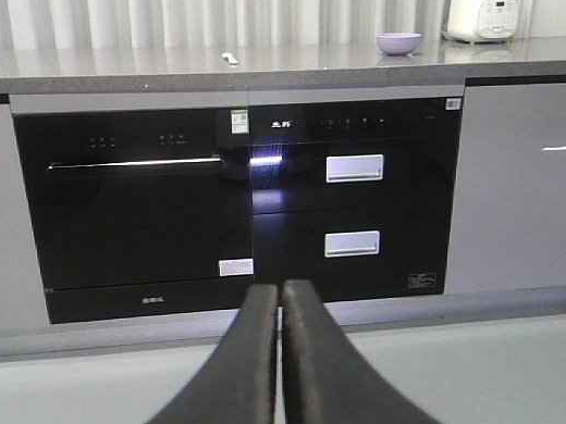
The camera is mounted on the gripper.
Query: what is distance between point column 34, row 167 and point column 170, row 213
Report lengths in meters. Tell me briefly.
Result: Roughly 0.36 metres in a straight line.
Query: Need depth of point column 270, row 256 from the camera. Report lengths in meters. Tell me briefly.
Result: Roughly 1.56 metres from the viewpoint.
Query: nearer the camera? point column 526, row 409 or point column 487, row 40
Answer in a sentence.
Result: Point column 526, row 409 is closer.
